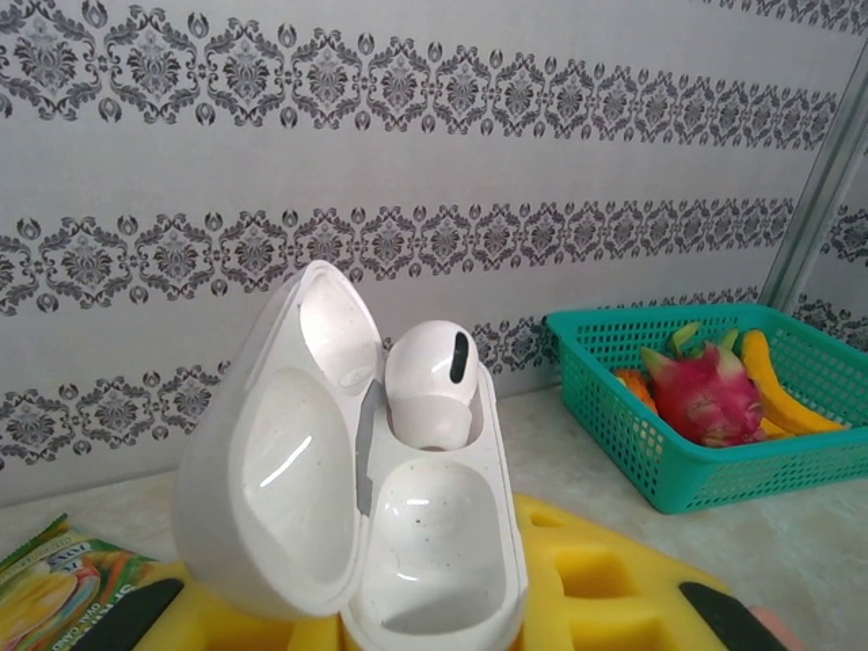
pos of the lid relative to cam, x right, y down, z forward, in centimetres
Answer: (-1.6, 1.7, 5.5)
